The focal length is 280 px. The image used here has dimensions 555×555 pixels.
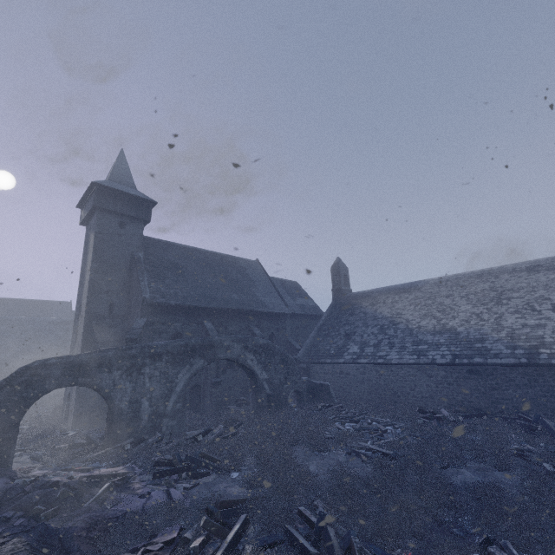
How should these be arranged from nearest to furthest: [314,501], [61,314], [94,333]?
[314,501], [94,333], [61,314]

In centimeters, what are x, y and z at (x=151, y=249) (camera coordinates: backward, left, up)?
(-2159, 982, 219)

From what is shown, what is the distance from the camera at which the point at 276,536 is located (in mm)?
5969

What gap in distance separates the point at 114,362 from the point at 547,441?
1777 cm

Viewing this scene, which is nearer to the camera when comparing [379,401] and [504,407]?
[504,407]

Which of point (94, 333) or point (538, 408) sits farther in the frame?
point (94, 333)

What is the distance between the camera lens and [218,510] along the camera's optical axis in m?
6.66

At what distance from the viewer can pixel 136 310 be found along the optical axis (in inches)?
693

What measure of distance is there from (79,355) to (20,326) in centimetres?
3172

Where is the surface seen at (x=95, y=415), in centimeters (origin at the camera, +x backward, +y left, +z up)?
(-1627, 1065, -811)

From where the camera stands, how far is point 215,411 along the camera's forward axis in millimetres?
17531

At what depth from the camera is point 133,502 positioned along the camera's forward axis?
749cm

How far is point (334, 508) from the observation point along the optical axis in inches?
261

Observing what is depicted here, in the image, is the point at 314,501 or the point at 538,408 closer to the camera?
the point at 314,501

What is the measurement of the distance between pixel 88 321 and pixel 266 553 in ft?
54.2

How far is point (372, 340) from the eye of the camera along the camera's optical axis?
2072 centimetres

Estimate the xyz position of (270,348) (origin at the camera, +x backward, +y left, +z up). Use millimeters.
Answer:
(-17734, 471, -4517)

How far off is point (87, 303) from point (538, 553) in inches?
822

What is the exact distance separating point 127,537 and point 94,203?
18704mm

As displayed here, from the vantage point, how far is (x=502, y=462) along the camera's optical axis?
9289 millimetres

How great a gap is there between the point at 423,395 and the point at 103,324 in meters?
20.2

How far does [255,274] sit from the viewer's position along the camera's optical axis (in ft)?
92.2

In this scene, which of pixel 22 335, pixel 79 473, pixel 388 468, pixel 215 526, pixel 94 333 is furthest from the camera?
pixel 22 335
